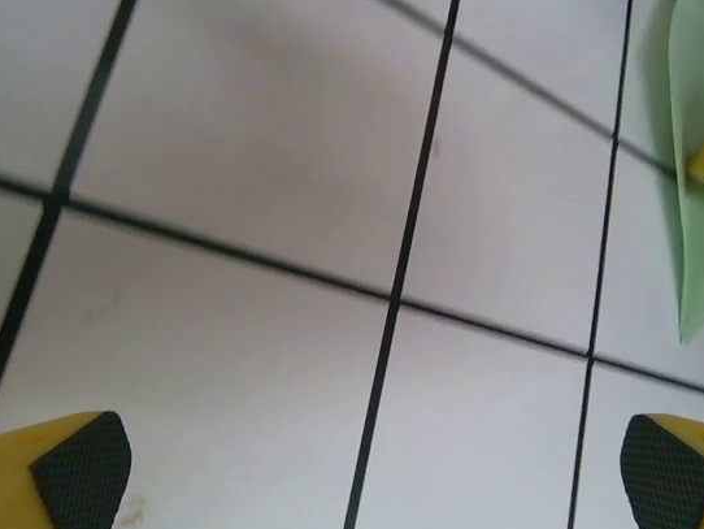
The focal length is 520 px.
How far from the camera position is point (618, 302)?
0.223 metres

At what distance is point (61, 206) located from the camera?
125 mm

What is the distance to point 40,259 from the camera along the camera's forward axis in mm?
123

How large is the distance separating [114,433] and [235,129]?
0.287ft

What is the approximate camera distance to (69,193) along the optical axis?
0.414 ft

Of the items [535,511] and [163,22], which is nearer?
[163,22]

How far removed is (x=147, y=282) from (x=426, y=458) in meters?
0.104

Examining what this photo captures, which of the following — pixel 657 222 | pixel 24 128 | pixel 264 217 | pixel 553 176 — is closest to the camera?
pixel 24 128

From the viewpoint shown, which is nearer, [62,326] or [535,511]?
[62,326]

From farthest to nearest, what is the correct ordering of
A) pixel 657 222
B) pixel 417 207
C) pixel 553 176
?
pixel 657 222, pixel 553 176, pixel 417 207

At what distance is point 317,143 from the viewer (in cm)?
15.8

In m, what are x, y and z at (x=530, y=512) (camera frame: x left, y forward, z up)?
(-0.066, 0.190, -0.092)

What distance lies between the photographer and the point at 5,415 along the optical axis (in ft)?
0.386

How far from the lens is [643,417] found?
87mm

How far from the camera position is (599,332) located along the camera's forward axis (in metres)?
0.215

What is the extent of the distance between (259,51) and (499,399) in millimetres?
143

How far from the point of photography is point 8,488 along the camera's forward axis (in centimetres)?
6.9

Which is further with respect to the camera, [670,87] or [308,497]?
[670,87]

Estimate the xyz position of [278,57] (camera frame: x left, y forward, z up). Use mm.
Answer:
(22, 154, 62)

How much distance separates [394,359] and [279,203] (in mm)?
62

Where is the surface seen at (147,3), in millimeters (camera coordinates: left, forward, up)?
(55, 137, 70)

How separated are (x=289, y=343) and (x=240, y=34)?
9.1 centimetres

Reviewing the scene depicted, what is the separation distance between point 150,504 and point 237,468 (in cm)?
2.2
